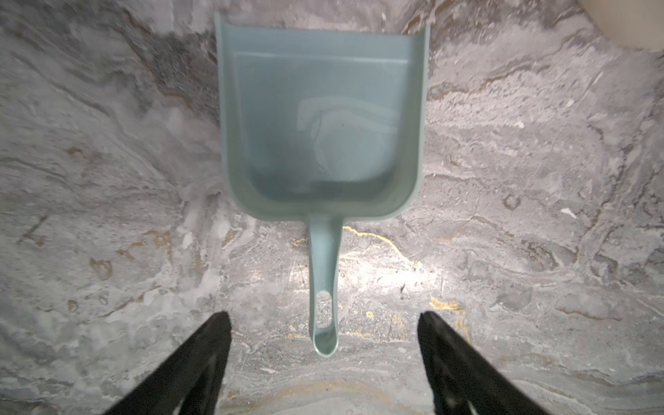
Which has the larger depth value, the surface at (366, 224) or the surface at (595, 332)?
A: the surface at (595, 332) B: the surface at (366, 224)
A
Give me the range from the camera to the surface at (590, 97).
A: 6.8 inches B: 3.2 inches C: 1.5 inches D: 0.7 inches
A
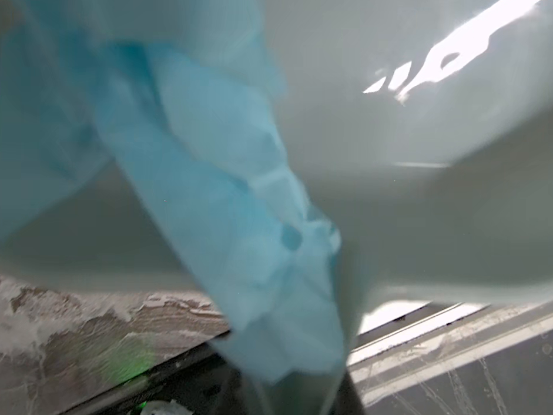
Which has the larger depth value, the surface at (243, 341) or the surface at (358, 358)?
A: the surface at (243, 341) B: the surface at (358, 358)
B
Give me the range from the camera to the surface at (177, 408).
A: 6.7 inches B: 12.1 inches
B
